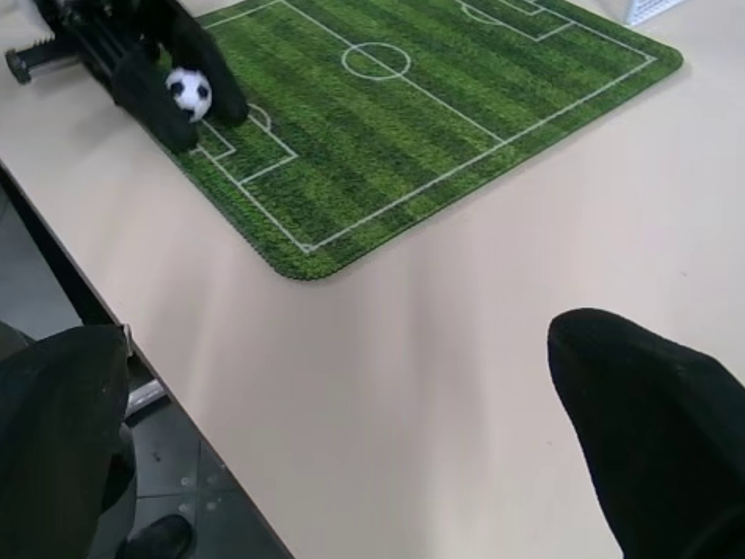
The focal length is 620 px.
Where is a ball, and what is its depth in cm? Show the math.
Pixel: (188, 85)
Edges: (172, 70), (208, 110)
Apparent span = √((208 - 172)² + (110 - 70)²) = 54 px
Physical span ≈ 2.2 cm
Distance from the camera = focal length × physical span / apparent span = 620 × 2.2 / 54 = 25.3 cm
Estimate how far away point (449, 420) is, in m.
0.182
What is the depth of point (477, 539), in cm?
15.9
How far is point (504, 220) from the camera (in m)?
0.233
